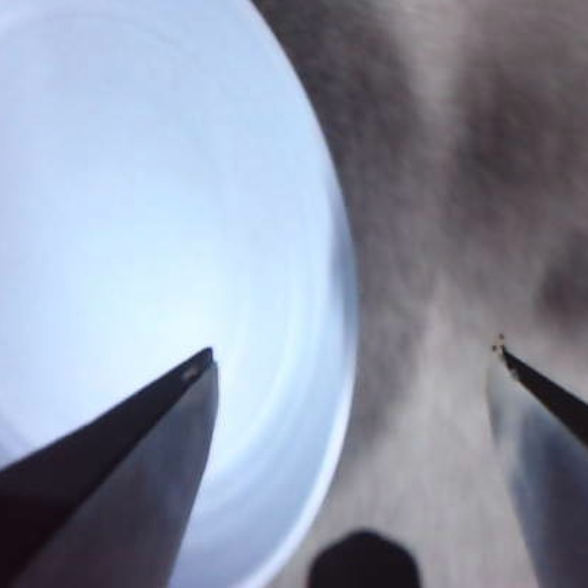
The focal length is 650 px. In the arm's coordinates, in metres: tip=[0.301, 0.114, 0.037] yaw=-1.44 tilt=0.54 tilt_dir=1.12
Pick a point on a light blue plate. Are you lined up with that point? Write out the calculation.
Light blue plate: pixel (81, 213)
Going straight down, the gripper lands at: (407, 334)
Gap right in the picture ≈ -0.099 m
Gap up in the picture ≈ 0.027 m
Picture right, in the arm's axes = (cos(yaw), sin(yaw)) = (cos(-1.44), sin(-1.44)) = (0.130, -0.991)
Picture up, in the arm's axes = (-sin(yaw), cos(yaw)) = (0.991, 0.130)
Move = gap right * picture right + gap up * picture up = -0.099 * (0.130, -0.991) + 0.027 * (0.991, 0.130) = (0.014, 0.102) m
Target = tip + move = (0.301, 0.114) + (0.014, 0.102) = (0.315, 0.216) m
Distance to move = sqrt(0.014^2 + 0.102^2) = 0.103 m
Lined up (within 0.02 m)? 0.103 >= 0.02, so no
